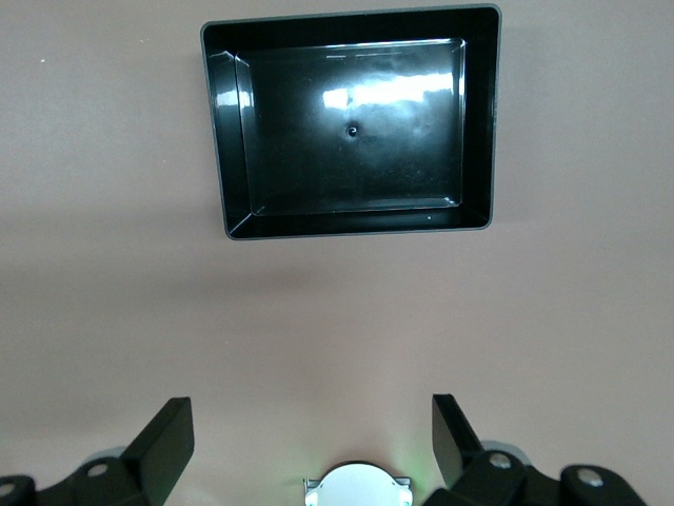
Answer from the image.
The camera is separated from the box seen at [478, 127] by 500 mm.
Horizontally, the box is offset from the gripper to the right.
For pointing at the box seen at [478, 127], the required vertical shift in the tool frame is up.
